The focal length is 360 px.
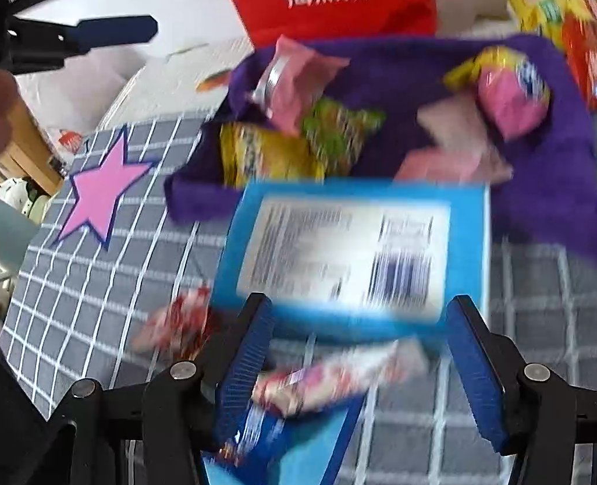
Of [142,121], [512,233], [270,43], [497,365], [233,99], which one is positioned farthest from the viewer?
[142,121]

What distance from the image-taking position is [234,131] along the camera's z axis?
263 millimetres

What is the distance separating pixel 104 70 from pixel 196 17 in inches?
8.13

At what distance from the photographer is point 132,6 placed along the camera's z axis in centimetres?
47.2

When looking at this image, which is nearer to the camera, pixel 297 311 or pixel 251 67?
pixel 297 311

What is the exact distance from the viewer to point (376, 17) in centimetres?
32.4

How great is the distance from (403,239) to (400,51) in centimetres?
24.0

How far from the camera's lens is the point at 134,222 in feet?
1.150

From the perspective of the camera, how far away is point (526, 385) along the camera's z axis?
64 millimetres

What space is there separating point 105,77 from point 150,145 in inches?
11.07

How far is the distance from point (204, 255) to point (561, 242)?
0.277m

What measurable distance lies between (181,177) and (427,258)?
0.707 ft

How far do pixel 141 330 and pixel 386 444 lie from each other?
0.693 feet

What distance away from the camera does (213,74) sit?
0.458 meters

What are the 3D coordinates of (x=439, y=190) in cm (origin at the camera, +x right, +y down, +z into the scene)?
(7.9, -2.9, 19.0)

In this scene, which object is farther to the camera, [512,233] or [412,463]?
[512,233]

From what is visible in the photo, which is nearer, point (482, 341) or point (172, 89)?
point (482, 341)

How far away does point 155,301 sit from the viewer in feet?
0.954

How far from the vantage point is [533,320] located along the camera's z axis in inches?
7.43

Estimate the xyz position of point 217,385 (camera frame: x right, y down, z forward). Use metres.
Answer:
(-0.019, 0.033, 0.076)

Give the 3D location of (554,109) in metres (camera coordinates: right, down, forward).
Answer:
(0.210, -0.108, 0.226)

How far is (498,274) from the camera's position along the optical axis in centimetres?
21.2

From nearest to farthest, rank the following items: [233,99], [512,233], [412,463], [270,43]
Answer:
[412,463], [512,233], [233,99], [270,43]
